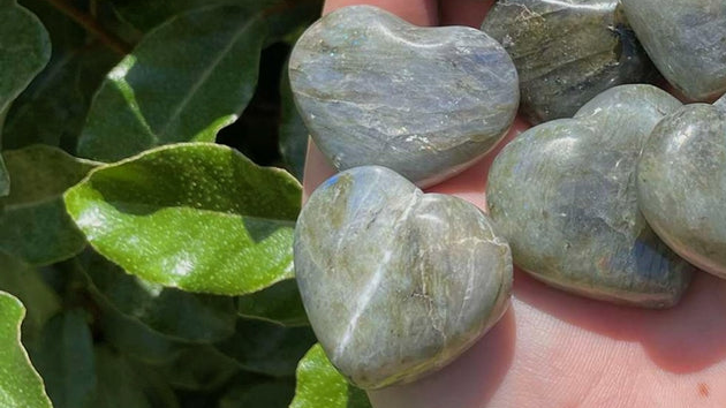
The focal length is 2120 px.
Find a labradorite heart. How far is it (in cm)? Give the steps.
Location: (401, 92)
Edge pixels: (288, 70), (515, 113)
Apparent size = √((515 - 288)² + (113 - 70)²) = 231 px
Actual size ≈ 3.5 cm
Distance = focal length × actual size / apparent size = 2120 × 3.5 / 231 = 32.1 cm
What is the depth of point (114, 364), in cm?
38.2
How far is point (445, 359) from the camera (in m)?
0.30
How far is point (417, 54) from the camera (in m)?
0.32
